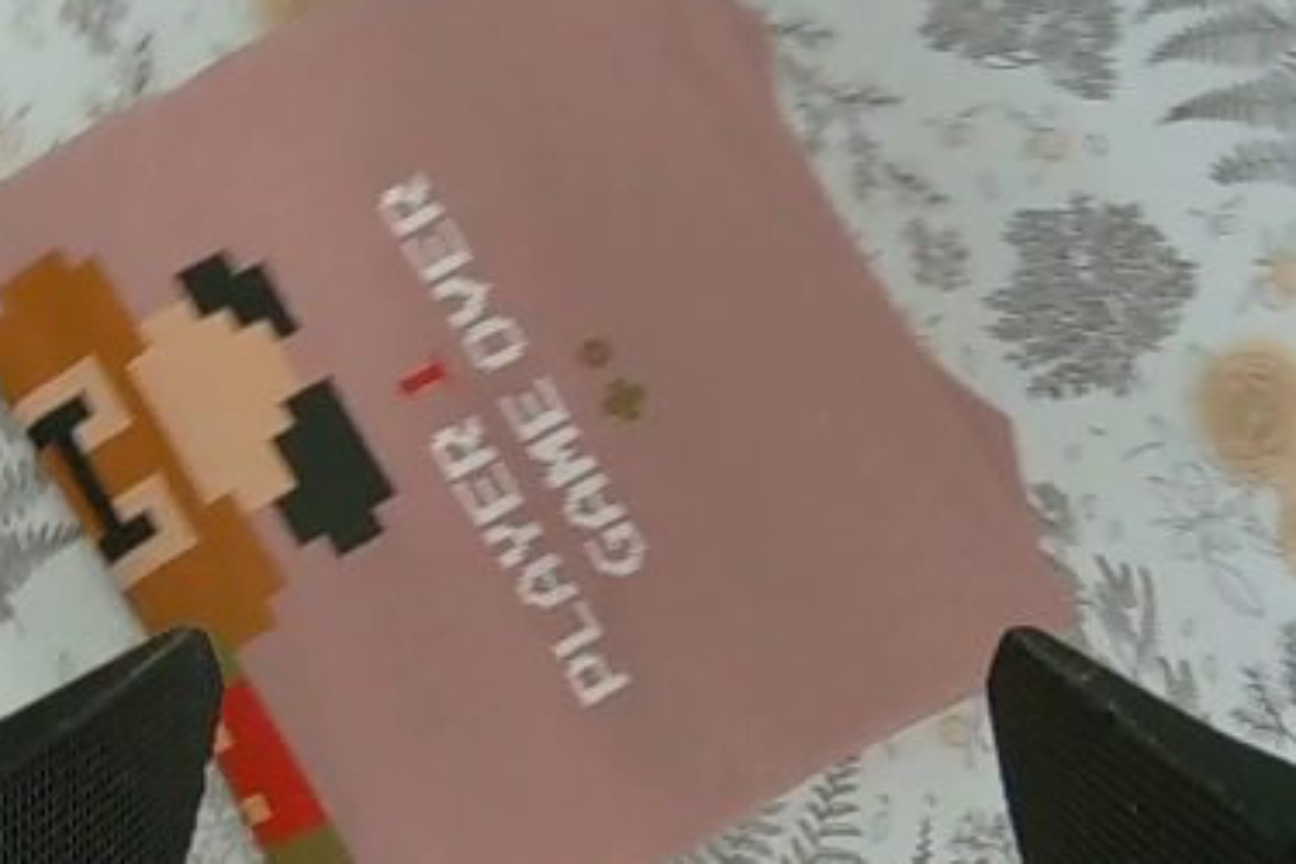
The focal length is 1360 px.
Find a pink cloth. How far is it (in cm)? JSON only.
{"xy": [800, 554], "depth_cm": 35.3}
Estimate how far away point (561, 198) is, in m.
0.354
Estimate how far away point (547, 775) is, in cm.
34.6
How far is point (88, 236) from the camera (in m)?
0.341
